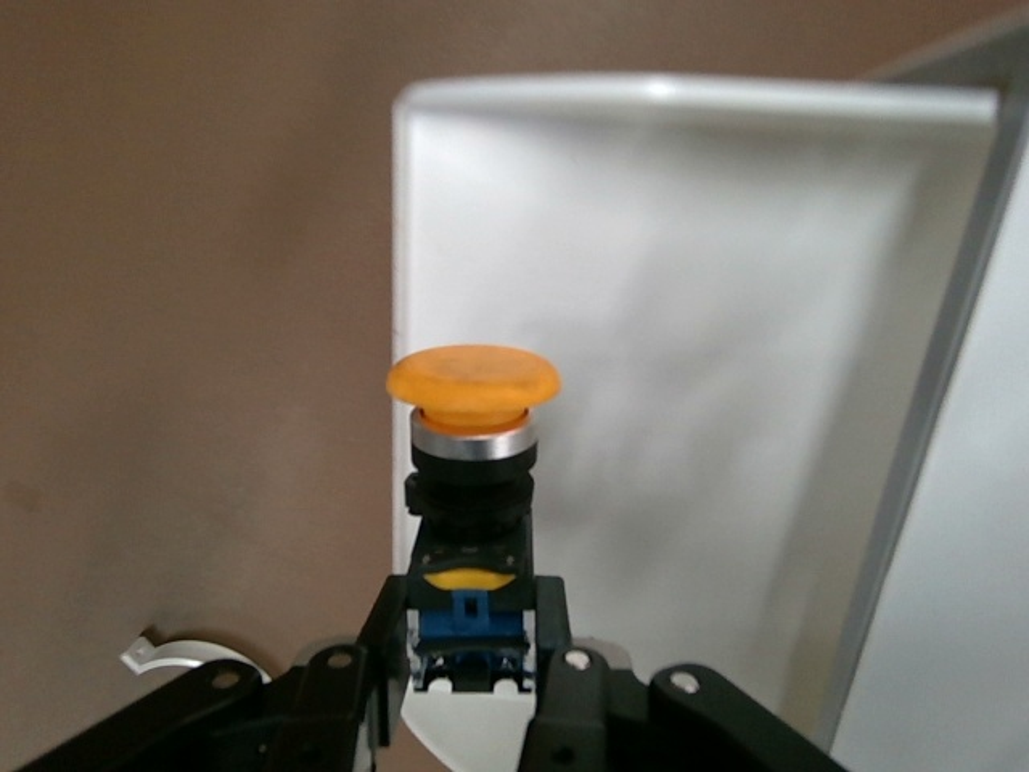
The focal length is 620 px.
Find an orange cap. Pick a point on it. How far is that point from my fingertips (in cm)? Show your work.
Where the fingertips would meet: pixel (477, 615), depth ≈ 16.4 cm
Orange cap: pixel (470, 390), depth ≈ 13.3 cm
Forward = object depth − fingertip depth = 13.3 − 16.4 = -3.1 cm
Right of the fingertips ≈ 0.0 cm
Down from the fingertips ≈ -5.9 cm
Distance = √(forward² + right² + down²) = √((-3.1)² + 0.0² + (-5.9)²) = 6.7 cm
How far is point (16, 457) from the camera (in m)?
0.537
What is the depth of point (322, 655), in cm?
11.8
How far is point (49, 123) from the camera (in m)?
0.437
